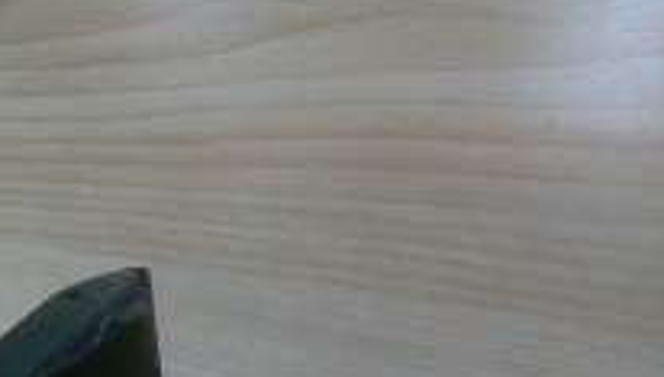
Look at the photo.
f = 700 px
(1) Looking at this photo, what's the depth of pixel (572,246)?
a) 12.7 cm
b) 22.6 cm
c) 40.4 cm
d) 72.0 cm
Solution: a
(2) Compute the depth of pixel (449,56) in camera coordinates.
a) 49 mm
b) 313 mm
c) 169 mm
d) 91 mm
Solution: c
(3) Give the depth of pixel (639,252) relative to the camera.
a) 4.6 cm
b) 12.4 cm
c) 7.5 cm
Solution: b
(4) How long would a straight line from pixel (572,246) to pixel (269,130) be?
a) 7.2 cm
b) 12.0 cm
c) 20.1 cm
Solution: a
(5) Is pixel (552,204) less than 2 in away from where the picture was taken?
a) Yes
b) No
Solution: b
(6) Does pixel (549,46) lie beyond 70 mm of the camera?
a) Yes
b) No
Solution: a
